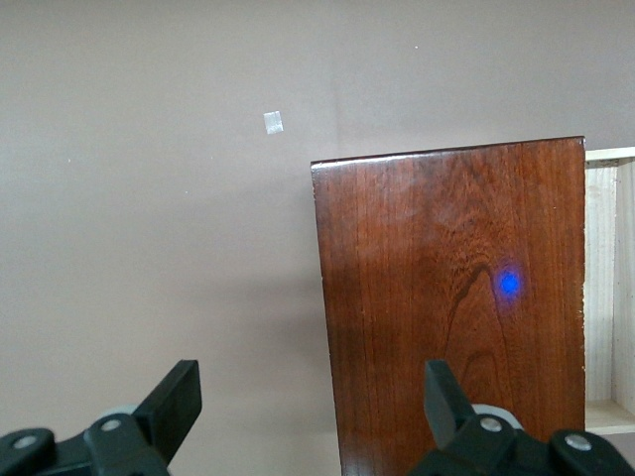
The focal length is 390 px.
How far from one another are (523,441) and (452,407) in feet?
0.065

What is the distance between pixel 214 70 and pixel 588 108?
0.541m

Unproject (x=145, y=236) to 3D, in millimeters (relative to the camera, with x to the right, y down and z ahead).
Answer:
(-270, -9, 589)

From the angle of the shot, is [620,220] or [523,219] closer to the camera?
[523,219]

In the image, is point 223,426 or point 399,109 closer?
point 399,109

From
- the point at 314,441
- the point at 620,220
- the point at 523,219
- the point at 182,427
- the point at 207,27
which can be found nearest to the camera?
the point at 182,427

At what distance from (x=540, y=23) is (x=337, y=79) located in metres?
0.292

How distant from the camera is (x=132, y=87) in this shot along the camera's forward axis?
21.97 inches

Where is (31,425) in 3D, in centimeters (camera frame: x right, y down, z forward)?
(-48.3, 30.7, 63.8)

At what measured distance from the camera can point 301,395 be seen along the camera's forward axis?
2.030 feet

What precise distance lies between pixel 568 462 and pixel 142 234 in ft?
1.980

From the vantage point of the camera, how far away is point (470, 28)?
536 mm

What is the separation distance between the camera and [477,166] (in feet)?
1.173

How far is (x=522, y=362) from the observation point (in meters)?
0.385

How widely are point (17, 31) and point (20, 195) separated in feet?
0.775

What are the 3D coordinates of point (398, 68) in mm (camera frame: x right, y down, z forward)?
(111, -248, 546)

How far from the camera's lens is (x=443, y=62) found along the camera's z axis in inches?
21.40

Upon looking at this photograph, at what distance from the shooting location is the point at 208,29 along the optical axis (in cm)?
54.4

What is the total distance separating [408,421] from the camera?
39.7 cm

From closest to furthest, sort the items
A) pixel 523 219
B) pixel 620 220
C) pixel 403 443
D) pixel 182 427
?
pixel 182 427 < pixel 523 219 < pixel 403 443 < pixel 620 220

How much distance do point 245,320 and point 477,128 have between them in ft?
1.486

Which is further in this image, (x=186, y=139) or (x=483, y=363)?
(x=186, y=139)

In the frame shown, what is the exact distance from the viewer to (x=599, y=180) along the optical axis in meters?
0.447
